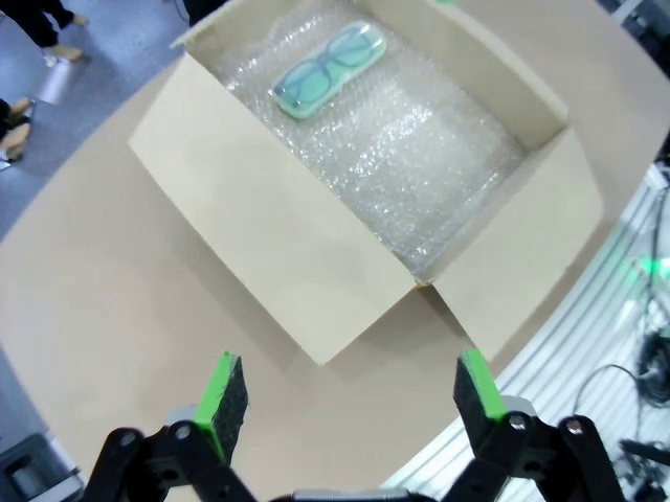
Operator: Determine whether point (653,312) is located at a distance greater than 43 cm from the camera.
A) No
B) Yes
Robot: B
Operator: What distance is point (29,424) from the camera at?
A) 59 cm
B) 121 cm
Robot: B
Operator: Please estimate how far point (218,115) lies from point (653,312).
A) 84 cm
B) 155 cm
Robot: A
